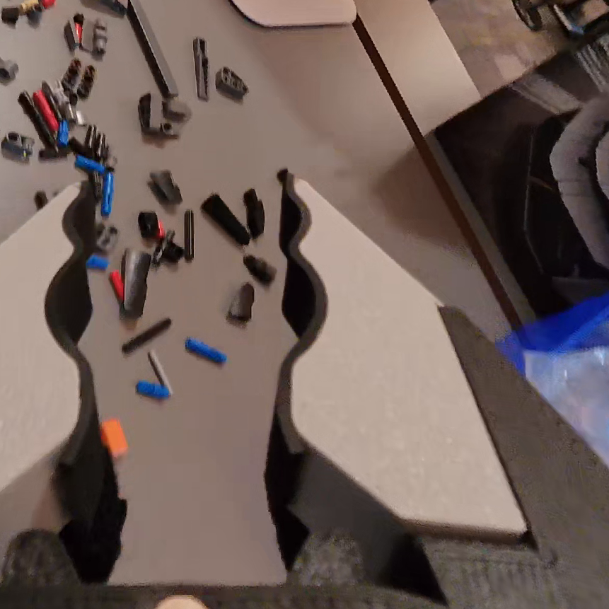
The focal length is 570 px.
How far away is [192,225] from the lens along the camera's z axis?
0.318 meters

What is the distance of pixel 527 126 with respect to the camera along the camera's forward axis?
51.1cm

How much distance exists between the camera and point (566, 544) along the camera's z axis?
0.232 ft

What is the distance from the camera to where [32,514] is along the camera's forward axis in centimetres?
6.5

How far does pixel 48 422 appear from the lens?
70 mm

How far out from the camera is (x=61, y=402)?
72 millimetres

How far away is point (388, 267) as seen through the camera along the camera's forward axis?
0.107m

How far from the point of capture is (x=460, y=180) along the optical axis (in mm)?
559

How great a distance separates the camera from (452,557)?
0.067m
